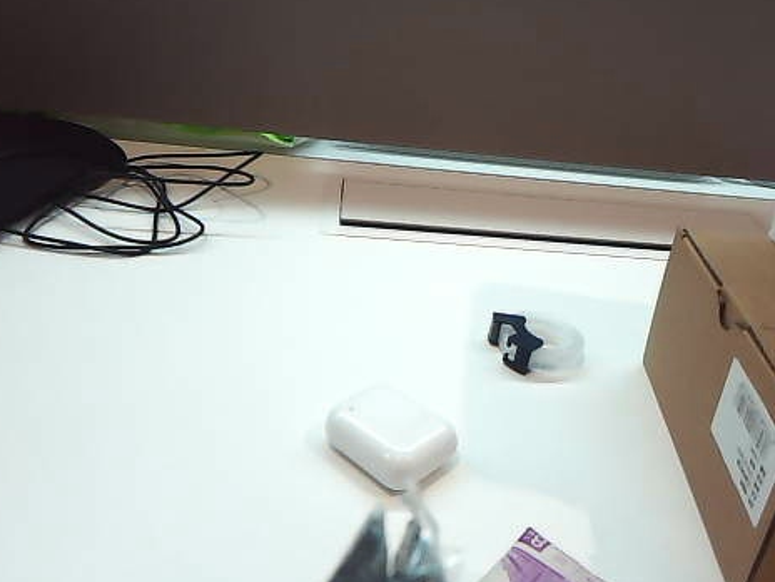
What's the z-distance of the small white oval case at (391,437) from the camera (millimeters)?
Answer: 333 mm
Is the small white oval case at (391,437) on the gripper's right or left side?
Answer: Left
